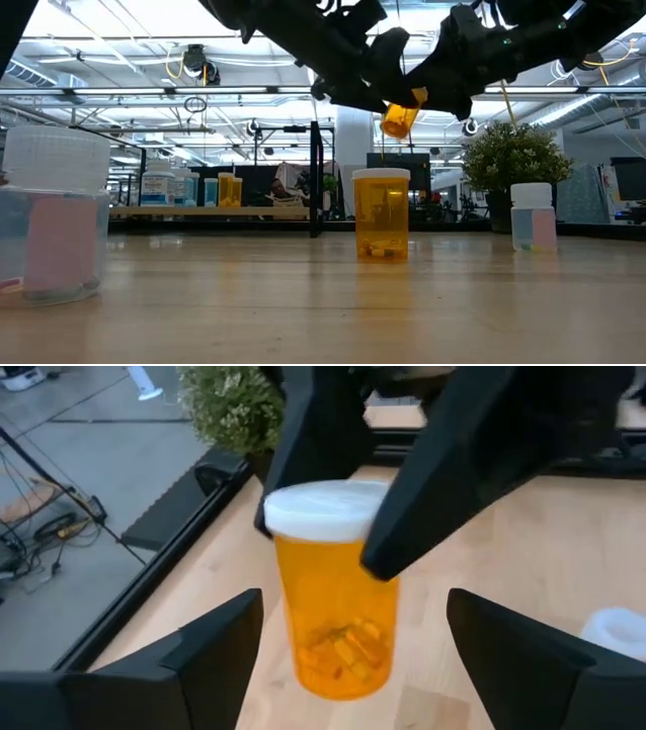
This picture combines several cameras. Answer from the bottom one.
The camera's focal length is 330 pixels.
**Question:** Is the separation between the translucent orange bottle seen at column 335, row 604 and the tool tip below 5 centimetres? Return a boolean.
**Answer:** true

